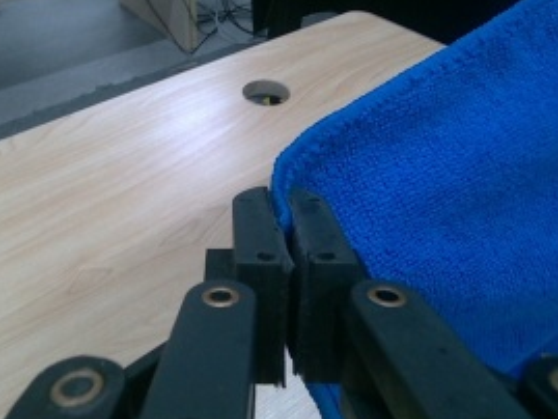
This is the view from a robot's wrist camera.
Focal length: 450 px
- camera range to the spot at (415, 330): 6.6 cm
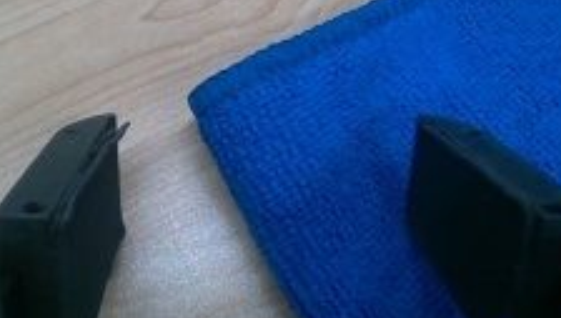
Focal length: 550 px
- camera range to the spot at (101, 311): 9.9 cm
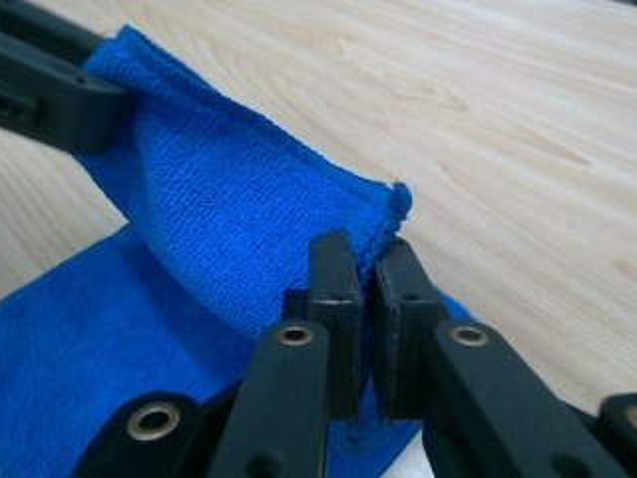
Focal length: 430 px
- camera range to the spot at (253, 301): 10.4 cm
